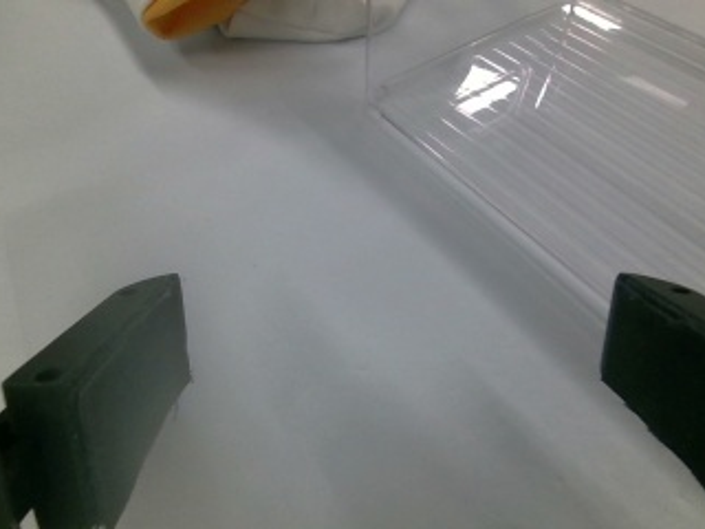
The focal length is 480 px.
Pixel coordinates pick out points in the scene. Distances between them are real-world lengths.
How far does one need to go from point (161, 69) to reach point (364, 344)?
16.6 centimetres

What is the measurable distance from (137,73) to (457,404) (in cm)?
19.8

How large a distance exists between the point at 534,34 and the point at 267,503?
0.753 feet

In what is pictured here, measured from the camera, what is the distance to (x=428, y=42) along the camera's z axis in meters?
0.23

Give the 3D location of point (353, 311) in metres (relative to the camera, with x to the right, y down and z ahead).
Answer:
(0.000, 0.014, 0.145)

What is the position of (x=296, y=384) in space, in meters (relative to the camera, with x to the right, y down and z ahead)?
(-0.015, 0.033, 0.132)

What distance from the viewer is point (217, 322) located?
143 mm

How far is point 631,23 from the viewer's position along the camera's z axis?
0.24 meters

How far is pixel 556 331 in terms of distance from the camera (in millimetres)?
139

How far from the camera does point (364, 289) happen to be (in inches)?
5.87

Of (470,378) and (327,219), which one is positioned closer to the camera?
(470,378)

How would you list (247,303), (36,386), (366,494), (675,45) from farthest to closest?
(675,45) > (247,303) > (366,494) > (36,386)

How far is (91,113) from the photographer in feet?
0.66

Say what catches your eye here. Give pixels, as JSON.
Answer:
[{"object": "clear tray", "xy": [631, 142]}]

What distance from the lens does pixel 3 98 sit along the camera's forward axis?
209mm

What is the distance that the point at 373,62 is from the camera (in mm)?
219

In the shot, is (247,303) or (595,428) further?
(247,303)

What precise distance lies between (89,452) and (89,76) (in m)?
0.21
